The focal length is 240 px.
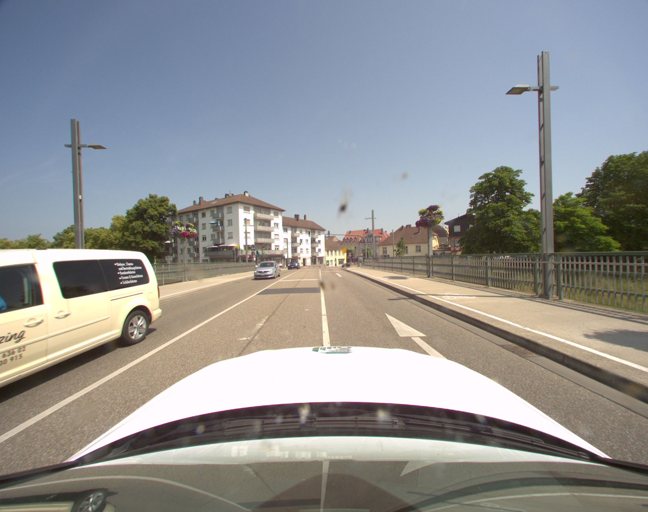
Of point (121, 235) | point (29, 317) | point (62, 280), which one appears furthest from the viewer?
point (121, 235)

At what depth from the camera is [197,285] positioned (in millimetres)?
14295

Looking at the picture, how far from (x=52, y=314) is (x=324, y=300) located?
644 centimetres

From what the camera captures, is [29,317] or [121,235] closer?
[29,317]

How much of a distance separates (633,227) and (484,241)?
1836 cm

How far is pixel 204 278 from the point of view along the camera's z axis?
19.8 metres

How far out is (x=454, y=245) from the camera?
5478 cm

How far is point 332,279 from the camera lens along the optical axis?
54.5 ft

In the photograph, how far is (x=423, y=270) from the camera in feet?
50.3

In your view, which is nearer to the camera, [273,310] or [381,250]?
[273,310]

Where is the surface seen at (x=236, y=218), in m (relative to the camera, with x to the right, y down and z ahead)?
(-20.09, -7.73, 53.01)

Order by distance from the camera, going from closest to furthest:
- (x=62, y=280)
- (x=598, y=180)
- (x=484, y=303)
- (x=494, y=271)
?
(x=62, y=280), (x=484, y=303), (x=494, y=271), (x=598, y=180)

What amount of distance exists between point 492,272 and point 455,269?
2.56 m

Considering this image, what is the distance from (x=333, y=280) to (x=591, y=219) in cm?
3566

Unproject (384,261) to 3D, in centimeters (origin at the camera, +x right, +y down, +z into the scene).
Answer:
(568, 70, 2474)

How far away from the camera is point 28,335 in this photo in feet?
9.46

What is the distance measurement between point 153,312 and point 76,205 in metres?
8.24

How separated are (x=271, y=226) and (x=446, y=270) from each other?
52.9 m

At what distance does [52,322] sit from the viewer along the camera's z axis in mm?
3159

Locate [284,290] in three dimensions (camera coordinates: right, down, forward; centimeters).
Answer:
(-209, 170, 1147)

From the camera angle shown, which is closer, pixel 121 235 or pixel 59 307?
pixel 59 307

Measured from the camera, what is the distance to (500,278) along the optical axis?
8887 mm

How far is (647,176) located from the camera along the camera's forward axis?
99.1 ft
